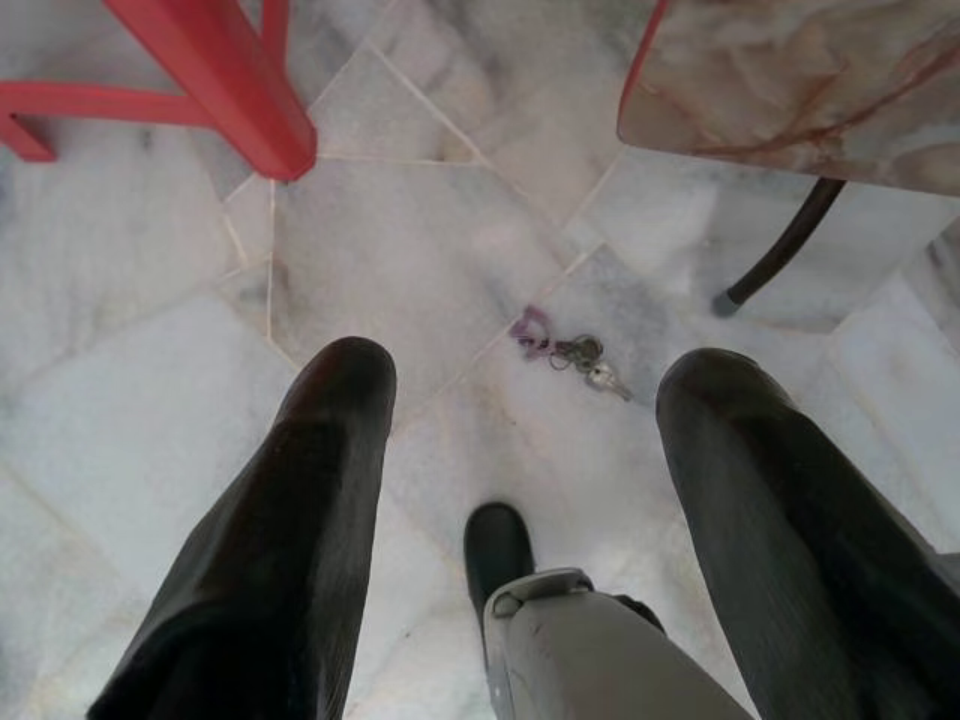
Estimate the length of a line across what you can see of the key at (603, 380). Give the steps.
Physical size: about 4.4 cm
Endpoints: (592, 369), (621, 397)
Apparent size = sqrt((621 - 592)^2 + (397 - 369)^2) = 40 px
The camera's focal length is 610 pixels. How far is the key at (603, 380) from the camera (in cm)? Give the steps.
Depth = focal length * physical size / apparent size = 610 * 4.4 / 40 = 67.1 cm
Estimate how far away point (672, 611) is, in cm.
64.9
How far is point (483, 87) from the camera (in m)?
0.702
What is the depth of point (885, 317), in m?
0.683
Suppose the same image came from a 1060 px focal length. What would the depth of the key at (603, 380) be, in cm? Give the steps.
Depth = focal length * physical size / apparent size = 1060 * 4.4 / 40 = 116.6 cm
